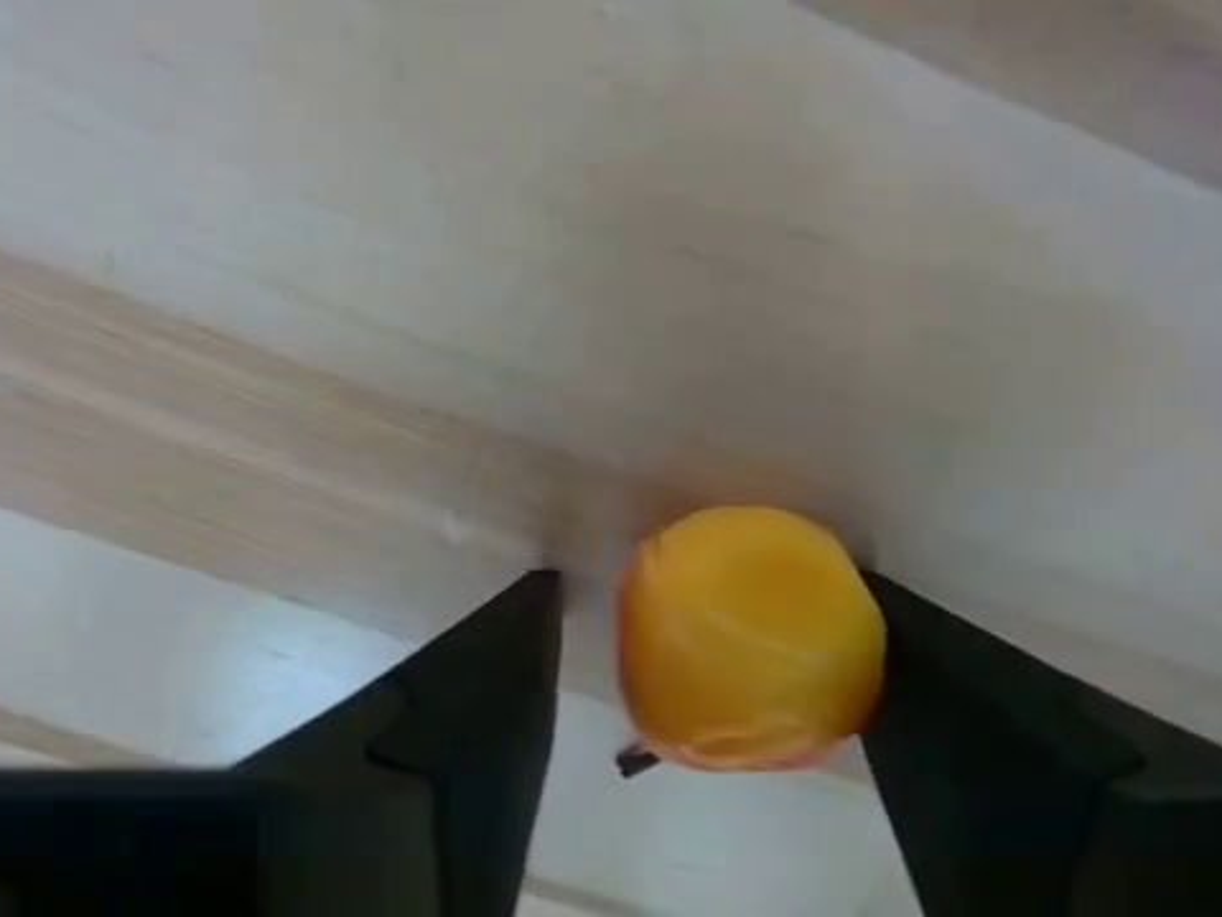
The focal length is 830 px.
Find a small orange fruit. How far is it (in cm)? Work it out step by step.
Position in the image: (747, 635)
Opposite edges: (617, 640), (887, 640)
Apparent size = 887 − 617 = 270 px
Real size ≈ 3.0 cm
Distance = focal length × real size ÷ apparent size = 830 × 3.0 ÷ 270 = 9.2 cm
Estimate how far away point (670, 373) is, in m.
0.098
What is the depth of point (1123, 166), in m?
0.087
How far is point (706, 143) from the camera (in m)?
0.087
